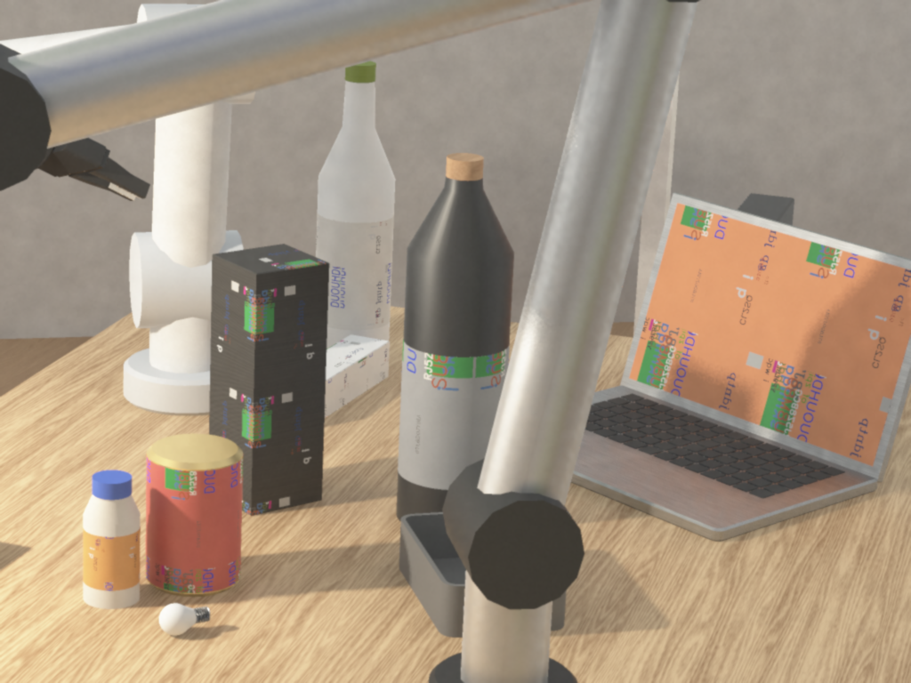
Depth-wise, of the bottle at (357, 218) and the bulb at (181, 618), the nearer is the bulb.
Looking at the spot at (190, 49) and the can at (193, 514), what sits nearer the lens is the spot at (190, 49).
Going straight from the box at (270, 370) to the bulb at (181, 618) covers 0.9 ft.
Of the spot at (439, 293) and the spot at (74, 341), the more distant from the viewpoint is the spot at (74, 341).
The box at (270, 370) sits 6.7 ft from the camera.
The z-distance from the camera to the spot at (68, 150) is 8.3 ft.
